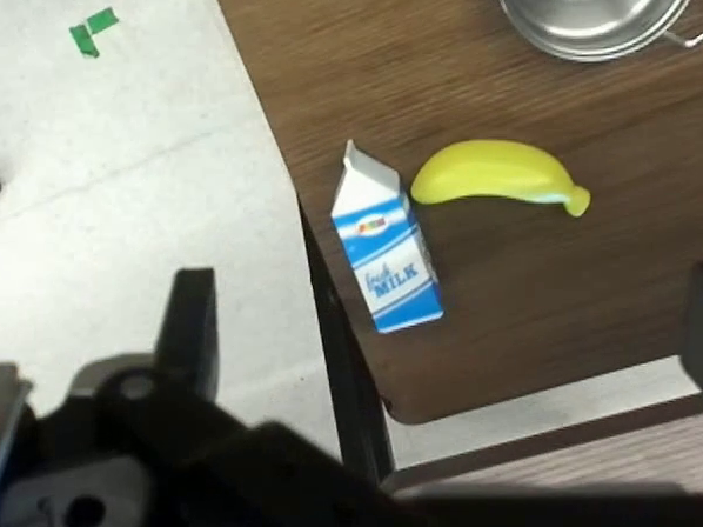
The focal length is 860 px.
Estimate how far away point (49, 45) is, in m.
1.24
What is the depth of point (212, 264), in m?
1.34
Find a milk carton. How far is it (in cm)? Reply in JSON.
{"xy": [370, 212], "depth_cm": 47.5}
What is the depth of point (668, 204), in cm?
49.9
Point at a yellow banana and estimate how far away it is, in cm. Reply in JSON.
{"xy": [480, 167], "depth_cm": 47.7}
